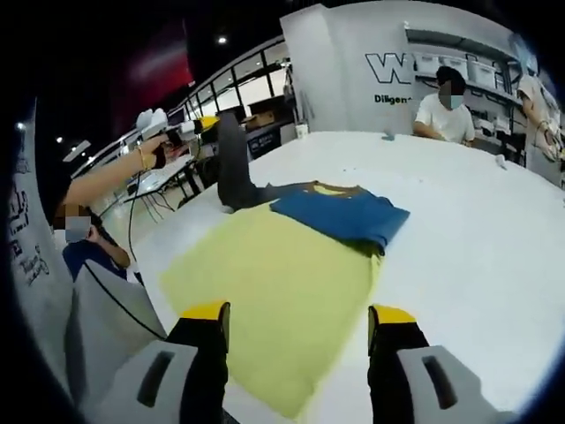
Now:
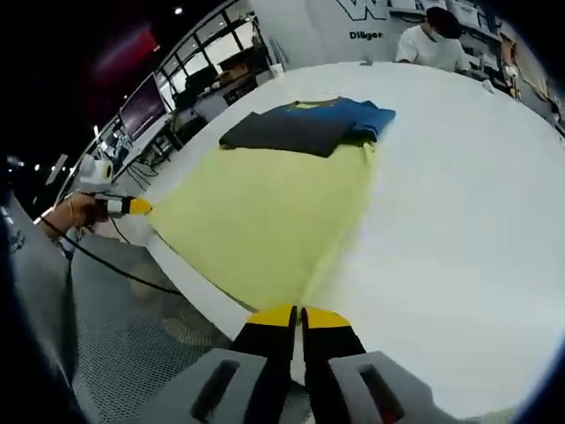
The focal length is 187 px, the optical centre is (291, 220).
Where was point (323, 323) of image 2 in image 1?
on the gripper
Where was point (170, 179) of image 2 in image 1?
[174, 229]
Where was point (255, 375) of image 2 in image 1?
on the gripper
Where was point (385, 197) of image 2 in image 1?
hidden
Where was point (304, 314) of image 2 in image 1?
on the gripper
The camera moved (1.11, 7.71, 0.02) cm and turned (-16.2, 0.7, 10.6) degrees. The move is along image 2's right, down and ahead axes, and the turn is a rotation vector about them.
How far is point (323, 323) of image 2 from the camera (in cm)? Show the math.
Match in image 1: it moves with the camera, so can't triangulate
Depth ≈ 8.6 cm
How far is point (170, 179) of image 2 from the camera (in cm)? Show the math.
Match in image 1: (174, 229)
Lens distortion: too large to triangulate
Depth ≈ 44.4 cm
